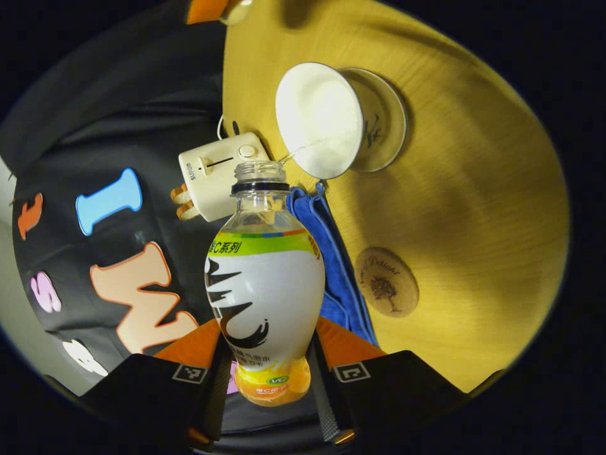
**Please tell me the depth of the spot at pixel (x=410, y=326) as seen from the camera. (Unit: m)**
0.186 metres

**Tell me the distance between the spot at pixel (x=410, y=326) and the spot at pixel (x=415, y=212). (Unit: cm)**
14.9 centimetres

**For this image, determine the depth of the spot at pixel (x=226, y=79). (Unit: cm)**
37.5 centimetres

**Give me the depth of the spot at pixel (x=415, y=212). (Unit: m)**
0.149 metres

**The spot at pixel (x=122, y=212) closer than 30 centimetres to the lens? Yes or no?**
No

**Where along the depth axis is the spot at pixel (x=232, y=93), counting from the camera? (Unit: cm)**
38.5 centimetres

